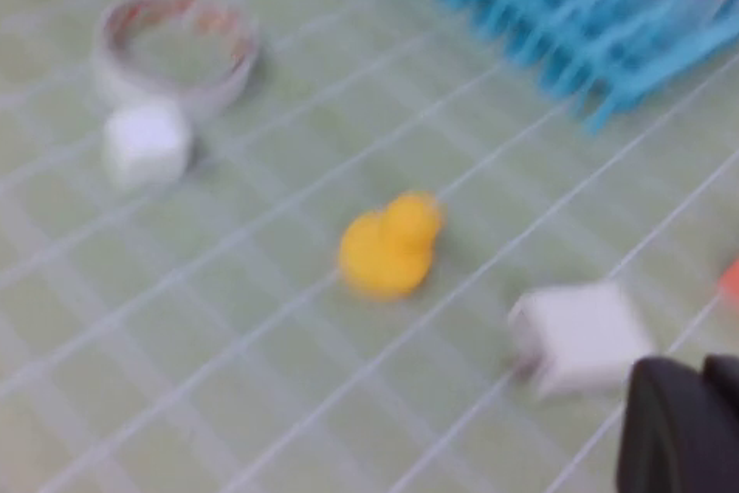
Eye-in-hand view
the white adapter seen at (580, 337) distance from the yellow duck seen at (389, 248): 100 millimetres.
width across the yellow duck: 47 millimetres.
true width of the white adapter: 62 millimetres.
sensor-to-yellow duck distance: 466 millimetres.
